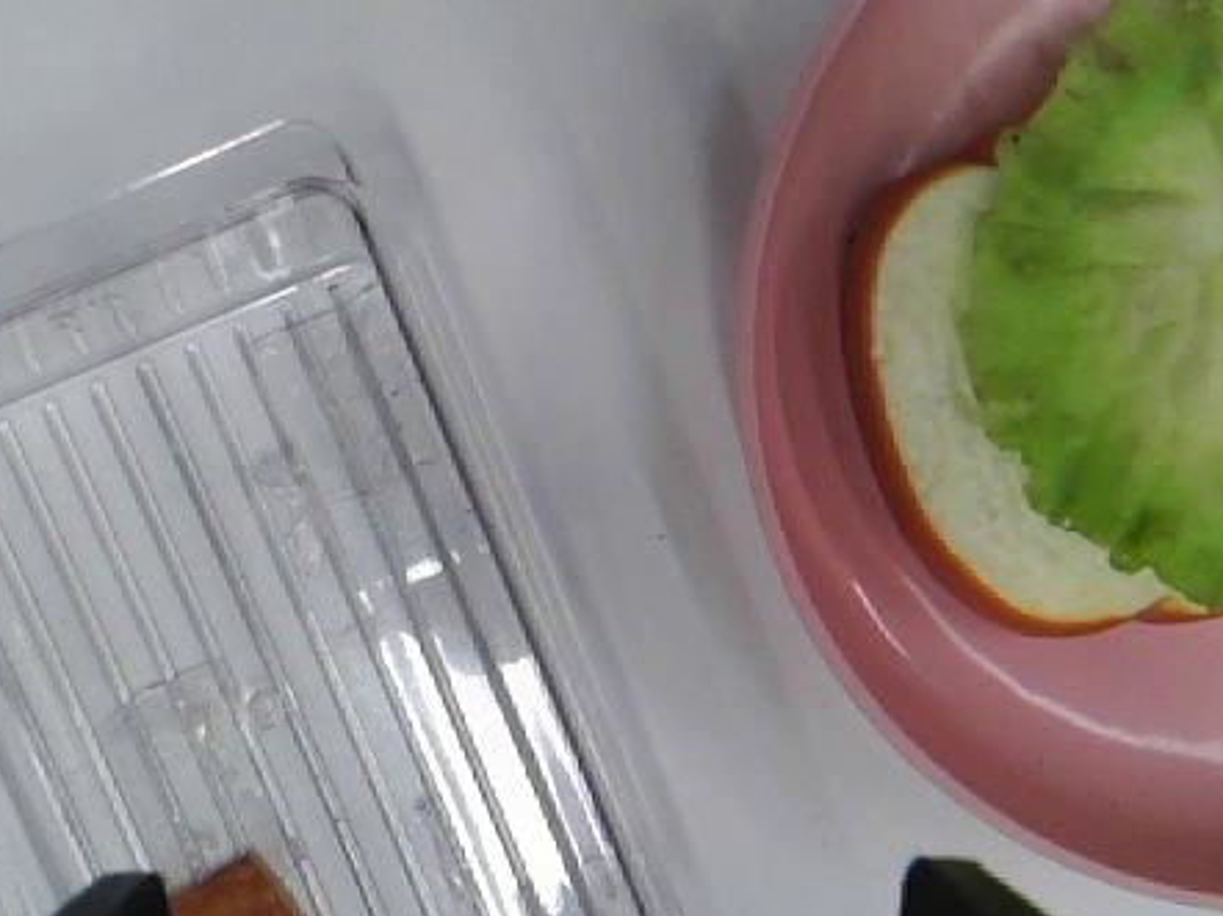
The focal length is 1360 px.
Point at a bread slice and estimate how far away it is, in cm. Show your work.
Location: (955, 485)
Edge pixels: (878, 202), (1081, 630)
Span in pixels = sqrt((1081 - 878)^2 + (630 - 202)^2) = 474 px
Actual span ≈ 9.1 cm
Depth = focal length * actual span / span in pixels = 1360 * 9.1 / 474 = 26.1 cm
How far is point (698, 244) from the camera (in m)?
0.28
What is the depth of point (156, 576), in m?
0.29
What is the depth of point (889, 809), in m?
0.29
